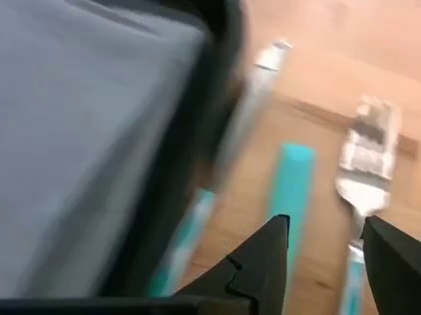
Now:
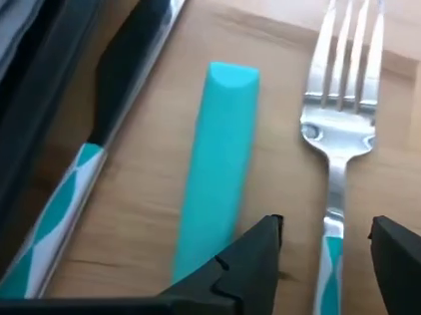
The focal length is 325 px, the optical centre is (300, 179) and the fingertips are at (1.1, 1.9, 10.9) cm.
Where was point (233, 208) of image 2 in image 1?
[293, 242]
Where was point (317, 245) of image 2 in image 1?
[343, 265]
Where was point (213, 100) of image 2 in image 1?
[283, 168]
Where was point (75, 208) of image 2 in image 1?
[194, 233]
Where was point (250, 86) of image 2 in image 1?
[309, 160]
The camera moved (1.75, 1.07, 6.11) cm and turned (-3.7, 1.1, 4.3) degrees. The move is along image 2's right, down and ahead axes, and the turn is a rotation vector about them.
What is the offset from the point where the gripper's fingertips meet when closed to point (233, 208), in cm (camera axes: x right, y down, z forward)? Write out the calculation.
Same point in image 1: (293, 242)
Lens distortion: small
Corrected for the turn = (293, 242) rotated by (3.7, -1.1, -4.3) degrees = (291, 221)
Shift in x = 291 − 233 = 58 px
Pixels from centre = 291 − 300 = -9 px
Depth = (focal length × move right − pixels from centre × move ahead) / shift = (325 × 1.75 − (-9) × 6.11) / 58 = (568.75 − (-54.99)) / 58 = 623.74 / 58 = 10.8 cm
Right of the camera = (x − centre x) × depth / focal length = (233 − 300) × 10.8 / 325 = -2.2 cm
Down from the camera = (y − centre y) × depth / focal length = (208 − 179) × 10.8 / 325 = 1.0 cm
Offset = (right, down, depth) − fingertips = (-2.2, 1.0, 10.8) − (1.1, 1.9, 10.9) = (-3.3, -0.9, -0.1) cm
Between the fingers? maybe
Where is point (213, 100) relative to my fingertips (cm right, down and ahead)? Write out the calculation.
Same point in image 1: (283, 168)
Lens distortion: small
Corrected for the turn = (283, 168) rotated by (3.7, -1.1, -4.3) degrees = (275, 148)
Shift in x = 275 − 213 = 62 px
Pixels from centre = 275 − 300 = -25 px
Depth = (focal length × move right − pixels from centre × move ahead) / shift = (325 × 1.75 − (-25) × 6.11) / 62 = (568.75 − (-152.75)) / 62 = 721.5 / 62 = 11.6 cm
Right of the camera = (x − centre x) × depth / focal length = (213 − 300) × 11.6 / 325 = -3.1 cm
Down from the camera = (y − centre y) × depth / focal length = (100 − 179) × 11.6 / 325 = -2.8 cm
Offset = (right, down, depth) − fingertips = (-3.1, -2.8, 11.6) − (1.1, 1.9, 10.9) = (-4.2, -4.7, 0.7) cm
Between the fingers? no
